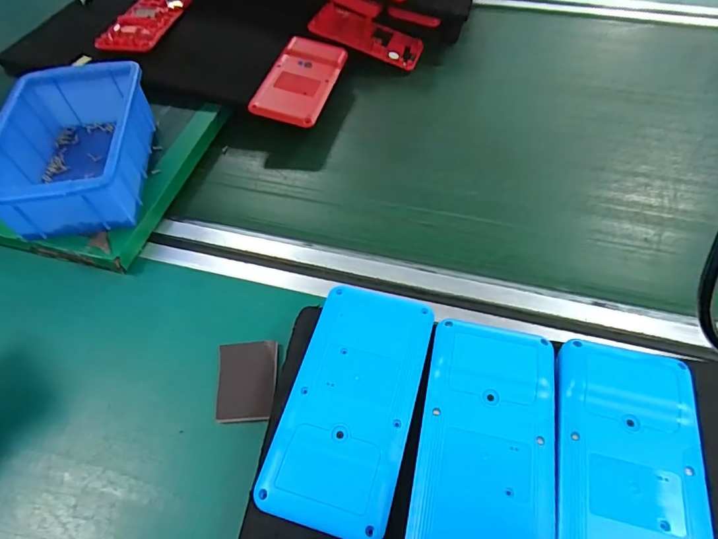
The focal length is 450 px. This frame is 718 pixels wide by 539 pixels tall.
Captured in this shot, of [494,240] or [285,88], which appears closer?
[494,240]

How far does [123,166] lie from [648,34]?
0.566 m

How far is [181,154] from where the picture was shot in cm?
39.1

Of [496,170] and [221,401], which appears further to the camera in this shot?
[496,170]

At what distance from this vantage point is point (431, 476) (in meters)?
0.205

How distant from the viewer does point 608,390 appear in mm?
222

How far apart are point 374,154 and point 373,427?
0.267 metres

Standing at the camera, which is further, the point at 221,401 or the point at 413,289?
the point at 413,289

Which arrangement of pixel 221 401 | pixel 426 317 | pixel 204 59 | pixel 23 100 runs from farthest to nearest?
pixel 204 59 → pixel 23 100 → pixel 221 401 → pixel 426 317

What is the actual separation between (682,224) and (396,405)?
0.950 feet

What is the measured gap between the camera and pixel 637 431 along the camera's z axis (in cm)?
21.2

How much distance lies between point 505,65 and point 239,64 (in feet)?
0.942

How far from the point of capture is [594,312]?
0.313m

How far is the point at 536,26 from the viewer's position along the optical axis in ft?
1.765

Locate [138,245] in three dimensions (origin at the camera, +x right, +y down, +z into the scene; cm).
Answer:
(-17.0, -1.9, 34.9)

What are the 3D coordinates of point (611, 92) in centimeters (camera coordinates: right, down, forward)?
(25.7, -18.0, 45.9)

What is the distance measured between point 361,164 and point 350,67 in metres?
0.136

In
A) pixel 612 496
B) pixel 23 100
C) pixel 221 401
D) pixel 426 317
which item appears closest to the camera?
pixel 612 496

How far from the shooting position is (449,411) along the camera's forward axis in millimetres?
220

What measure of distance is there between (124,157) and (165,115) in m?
0.115

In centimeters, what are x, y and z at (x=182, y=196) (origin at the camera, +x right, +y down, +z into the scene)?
(-15.3, -6.3, 39.1)

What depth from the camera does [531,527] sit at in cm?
19.3

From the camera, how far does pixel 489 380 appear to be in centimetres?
22.6
